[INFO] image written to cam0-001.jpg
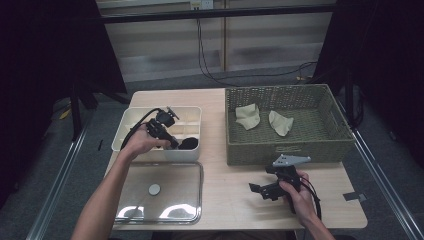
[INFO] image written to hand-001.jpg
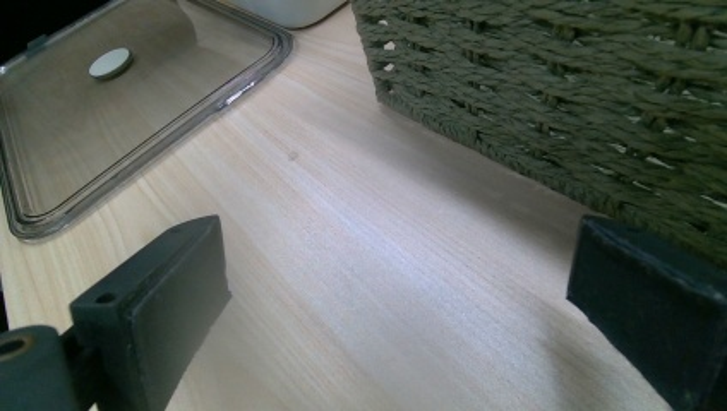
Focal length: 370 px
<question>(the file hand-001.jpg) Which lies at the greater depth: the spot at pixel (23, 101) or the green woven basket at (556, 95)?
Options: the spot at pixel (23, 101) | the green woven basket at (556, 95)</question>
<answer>the spot at pixel (23, 101)</answer>
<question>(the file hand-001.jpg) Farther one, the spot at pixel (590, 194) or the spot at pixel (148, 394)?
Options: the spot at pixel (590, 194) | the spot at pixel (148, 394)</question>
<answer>the spot at pixel (590, 194)</answer>
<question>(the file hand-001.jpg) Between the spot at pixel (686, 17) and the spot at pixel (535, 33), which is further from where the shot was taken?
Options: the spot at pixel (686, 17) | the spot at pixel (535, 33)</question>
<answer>the spot at pixel (535, 33)</answer>
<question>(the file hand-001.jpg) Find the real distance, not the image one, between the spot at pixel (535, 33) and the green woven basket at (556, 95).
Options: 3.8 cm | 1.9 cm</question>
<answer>1.9 cm</answer>
